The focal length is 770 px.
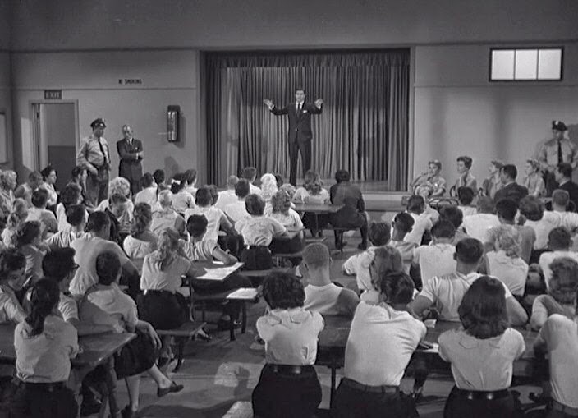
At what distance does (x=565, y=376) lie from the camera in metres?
3.49

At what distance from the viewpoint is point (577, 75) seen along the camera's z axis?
12.5m

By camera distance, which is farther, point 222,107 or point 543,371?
point 222,107

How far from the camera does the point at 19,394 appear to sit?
371 cm

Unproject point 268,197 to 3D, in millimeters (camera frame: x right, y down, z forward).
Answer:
(-278, -153, 10172)

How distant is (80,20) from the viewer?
14.0m

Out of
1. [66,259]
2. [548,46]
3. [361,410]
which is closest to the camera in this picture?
[361,410]

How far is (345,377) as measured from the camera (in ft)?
12.2

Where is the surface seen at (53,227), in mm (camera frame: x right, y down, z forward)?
(-2305, 177, 7500)

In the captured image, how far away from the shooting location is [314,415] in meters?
3.83

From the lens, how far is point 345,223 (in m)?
9.94

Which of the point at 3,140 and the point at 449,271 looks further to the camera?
the point at 3,140

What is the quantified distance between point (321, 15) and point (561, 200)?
7.31 m

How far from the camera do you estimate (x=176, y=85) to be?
45.4ft

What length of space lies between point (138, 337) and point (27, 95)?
11.0 meters

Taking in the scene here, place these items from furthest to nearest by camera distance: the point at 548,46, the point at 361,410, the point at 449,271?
the point at 548,46
the point at 449,271
the point at 361,410

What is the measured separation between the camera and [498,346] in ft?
11.5

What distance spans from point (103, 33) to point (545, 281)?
10.7m

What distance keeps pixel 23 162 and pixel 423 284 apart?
11.0 metres

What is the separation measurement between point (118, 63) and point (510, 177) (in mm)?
7816

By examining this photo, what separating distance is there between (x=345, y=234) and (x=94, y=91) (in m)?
5.60

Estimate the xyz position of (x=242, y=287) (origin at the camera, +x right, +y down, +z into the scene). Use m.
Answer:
(-0.39, 0.65, 6.43)

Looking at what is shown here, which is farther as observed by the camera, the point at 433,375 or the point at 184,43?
the point at 184,43
